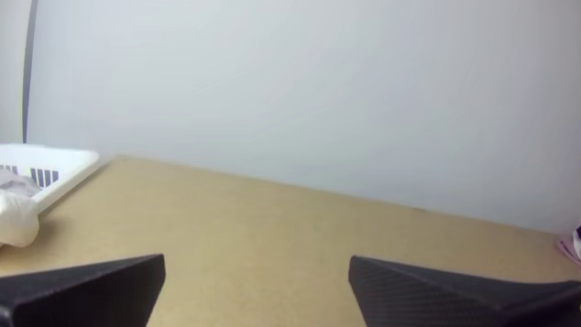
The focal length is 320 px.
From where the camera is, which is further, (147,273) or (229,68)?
(229,68)

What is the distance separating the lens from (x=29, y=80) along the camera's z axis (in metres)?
0.599

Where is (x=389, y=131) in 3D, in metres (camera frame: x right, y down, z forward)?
(0.224, -0.073, 0.686)

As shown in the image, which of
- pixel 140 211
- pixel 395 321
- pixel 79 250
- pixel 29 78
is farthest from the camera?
pixel 29 78

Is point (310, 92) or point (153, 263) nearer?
point (153, 263)

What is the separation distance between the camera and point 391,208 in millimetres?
574

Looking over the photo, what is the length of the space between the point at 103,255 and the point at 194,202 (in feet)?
0.556

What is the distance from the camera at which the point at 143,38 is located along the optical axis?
60.1 centimetres

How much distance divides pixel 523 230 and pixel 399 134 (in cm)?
42.3

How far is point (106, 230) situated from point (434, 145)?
2.255ft

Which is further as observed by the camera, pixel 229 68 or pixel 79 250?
pixel 229 68

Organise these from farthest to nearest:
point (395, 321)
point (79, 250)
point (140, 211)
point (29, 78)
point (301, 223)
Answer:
point (29, 78)
point (301, 223)
point (140, 211)
point (79, 250)
point (395, 321)

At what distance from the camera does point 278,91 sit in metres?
0.651

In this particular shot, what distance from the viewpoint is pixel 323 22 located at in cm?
61.2

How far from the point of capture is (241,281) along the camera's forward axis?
29.1cm

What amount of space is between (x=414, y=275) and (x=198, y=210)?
372 millimetres

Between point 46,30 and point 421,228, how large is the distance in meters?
0.949

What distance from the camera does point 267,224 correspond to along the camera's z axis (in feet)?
1.358

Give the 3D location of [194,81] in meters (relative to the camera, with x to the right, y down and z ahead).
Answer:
(-0.200, -0.178, 0.635)

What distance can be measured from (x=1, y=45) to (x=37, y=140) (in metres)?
0.322

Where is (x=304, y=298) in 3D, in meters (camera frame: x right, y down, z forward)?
(0.016, 0.131, 0.289)

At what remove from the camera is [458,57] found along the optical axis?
2.098ft

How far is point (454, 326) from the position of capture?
0.178ft
